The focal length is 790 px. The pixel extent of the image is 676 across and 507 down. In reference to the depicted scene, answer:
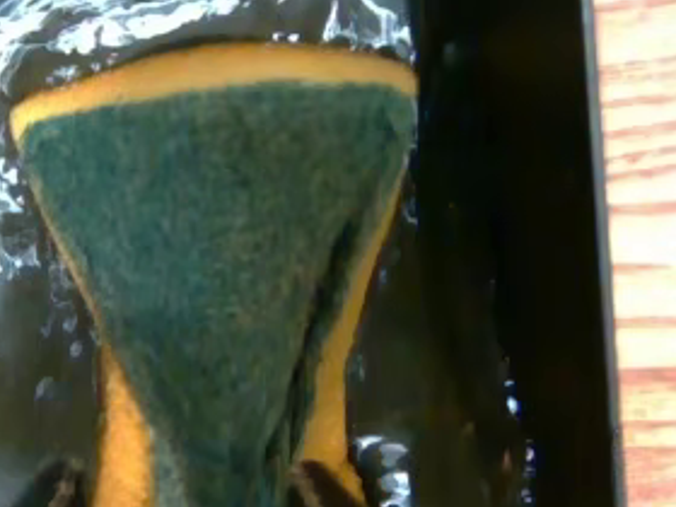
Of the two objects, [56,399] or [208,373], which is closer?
[208,373]

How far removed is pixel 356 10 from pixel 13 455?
3.58 inches

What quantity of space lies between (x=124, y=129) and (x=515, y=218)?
54 mm

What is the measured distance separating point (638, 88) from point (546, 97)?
0.145 ft

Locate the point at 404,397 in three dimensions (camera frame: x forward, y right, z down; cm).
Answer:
(13.3, 1.0, 2.3)

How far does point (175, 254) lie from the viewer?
3.72 inches

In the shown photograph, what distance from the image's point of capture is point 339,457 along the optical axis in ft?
0.395

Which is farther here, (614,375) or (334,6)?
(334,6)

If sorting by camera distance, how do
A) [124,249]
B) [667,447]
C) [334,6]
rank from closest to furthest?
[124,249], [334,6], [667,447]

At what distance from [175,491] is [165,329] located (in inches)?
0.78

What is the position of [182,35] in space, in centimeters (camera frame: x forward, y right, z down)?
(11.8, -2.4, -3.4)

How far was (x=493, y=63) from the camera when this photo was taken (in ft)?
0.357

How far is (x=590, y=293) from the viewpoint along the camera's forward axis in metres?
0.097

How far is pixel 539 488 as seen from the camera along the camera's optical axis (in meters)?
0.120

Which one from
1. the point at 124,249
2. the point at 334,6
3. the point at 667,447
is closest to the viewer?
the point at 124,249

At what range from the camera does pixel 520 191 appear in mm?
109

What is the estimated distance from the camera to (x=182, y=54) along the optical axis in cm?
11.3

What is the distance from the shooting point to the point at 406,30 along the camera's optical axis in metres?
0.122

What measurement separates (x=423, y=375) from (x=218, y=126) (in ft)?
0.193

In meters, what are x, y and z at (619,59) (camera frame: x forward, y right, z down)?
(0.134, 0.044, -0.031)

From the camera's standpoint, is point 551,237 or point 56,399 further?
point 56,399

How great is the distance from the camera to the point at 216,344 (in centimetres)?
9.6
